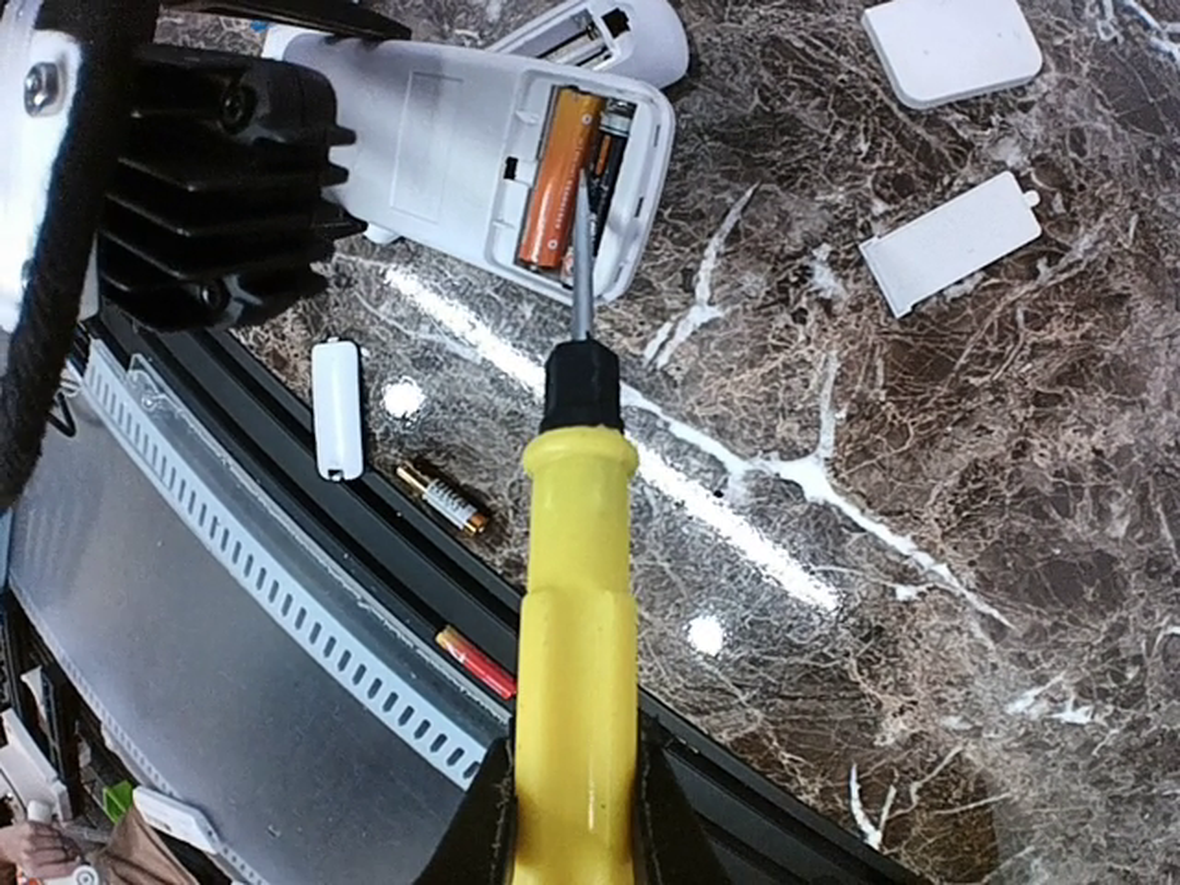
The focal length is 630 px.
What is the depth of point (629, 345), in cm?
21.9
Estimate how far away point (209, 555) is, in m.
0.327
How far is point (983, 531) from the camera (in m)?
0.188
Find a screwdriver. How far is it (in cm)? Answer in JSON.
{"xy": [579, 616], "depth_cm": 8.3}
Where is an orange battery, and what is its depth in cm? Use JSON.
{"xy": [576, 118], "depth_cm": 12.7}
